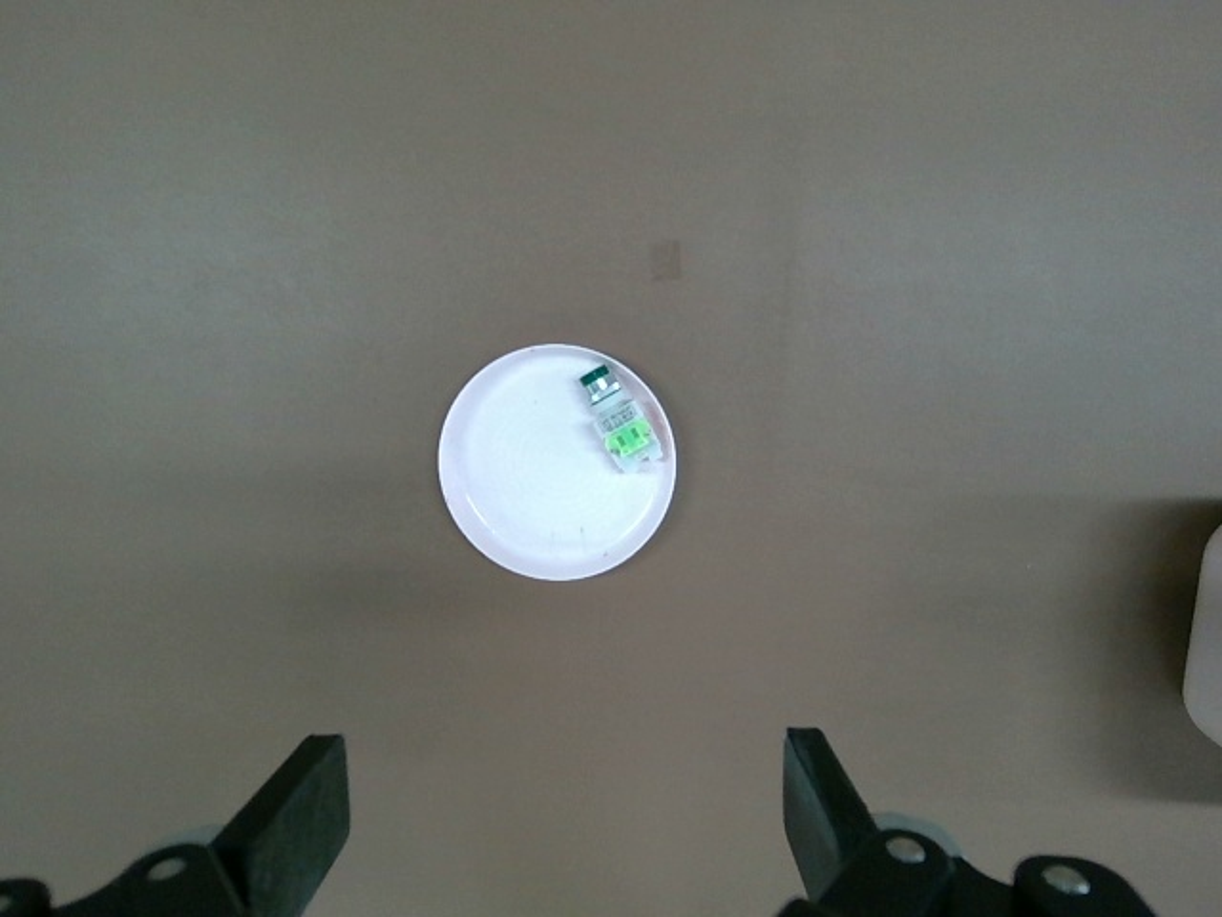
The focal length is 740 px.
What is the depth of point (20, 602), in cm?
62.1
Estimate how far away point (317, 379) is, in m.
0.587
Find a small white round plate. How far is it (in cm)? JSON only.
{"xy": [537, 495], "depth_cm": 59.4}
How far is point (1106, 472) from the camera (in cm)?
57.9
